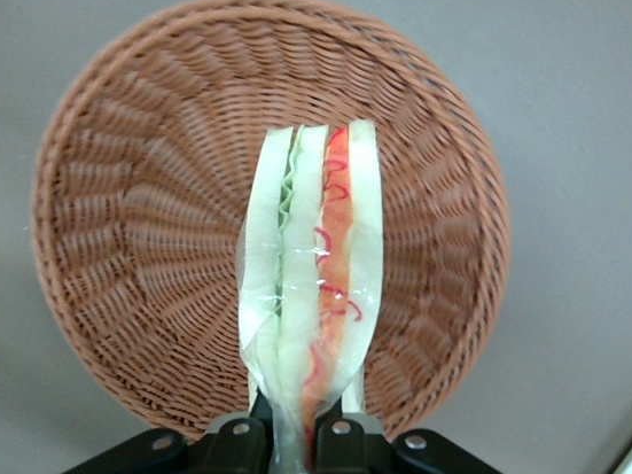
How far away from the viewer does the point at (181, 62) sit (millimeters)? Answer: 271 mm
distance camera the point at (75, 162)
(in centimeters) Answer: 28.3 cm
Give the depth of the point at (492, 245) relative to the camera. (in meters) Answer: 0.248 m
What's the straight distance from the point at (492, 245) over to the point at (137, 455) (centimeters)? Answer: 20.7 cm
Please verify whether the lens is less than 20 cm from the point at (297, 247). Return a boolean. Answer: true
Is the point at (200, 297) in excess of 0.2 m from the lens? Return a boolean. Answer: true
